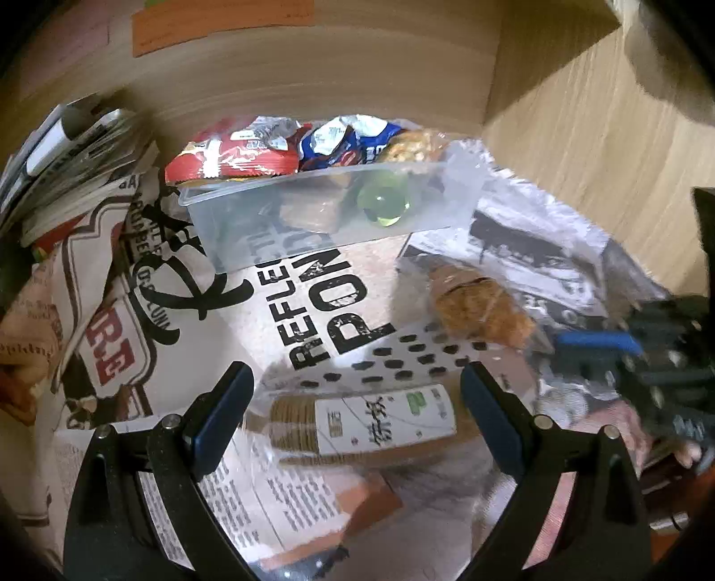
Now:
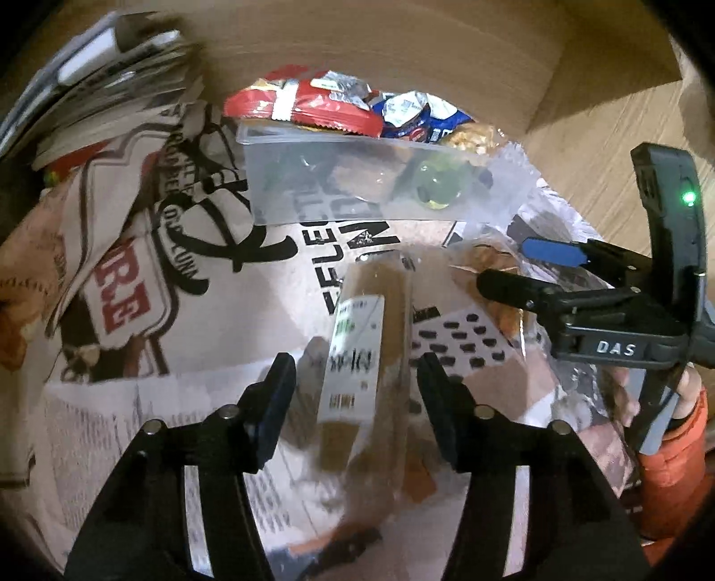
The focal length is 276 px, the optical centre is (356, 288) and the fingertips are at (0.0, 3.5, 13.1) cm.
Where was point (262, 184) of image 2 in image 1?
[216, 235]
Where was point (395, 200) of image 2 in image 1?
[345, 225]
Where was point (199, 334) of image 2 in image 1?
[174, 378]
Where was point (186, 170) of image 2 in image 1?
[152, 232]
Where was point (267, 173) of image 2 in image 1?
[220, 224]
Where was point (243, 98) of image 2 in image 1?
[177, 164]
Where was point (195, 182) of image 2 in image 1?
[162, 242]
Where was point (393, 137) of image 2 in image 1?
[324, 167]
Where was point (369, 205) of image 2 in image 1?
[321, 236]
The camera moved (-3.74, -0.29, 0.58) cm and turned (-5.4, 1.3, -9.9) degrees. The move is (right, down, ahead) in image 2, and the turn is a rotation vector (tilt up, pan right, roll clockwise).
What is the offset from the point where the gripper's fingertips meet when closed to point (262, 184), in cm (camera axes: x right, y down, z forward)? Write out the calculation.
Same point in image 1: (216, 235)
Lens distortion: too large to triangulate
Depth ~ 16.3 cm
Right of the camera ~ -6.1 cm
Down from the camera ~ -6.8 cm
From the fingertips = (right, down, depth) - fingertips = (-6.1, -6.8, 16.3) - (0.0, 3.5, 13.1) = (-6.1, -10.3, 3.2) cm
Would the fingertips close on that exact spot? no
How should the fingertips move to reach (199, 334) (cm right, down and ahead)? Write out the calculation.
Same point in image 1: (174, 378)
Lens distortion: too large to triangulate
Depth ~ 13.5 cm
Right of the camera ~ -8.8 cm
Down from the camera ~ 2.6 cm
From the fingertips = (right, down, depth) - fingertips = (-8.8, 2.6, 13.5) - (0.0, 3.5, 13.1) = (-8.8, -0.9, 0.4) cm
Would the fingertips close on that exact spot? no
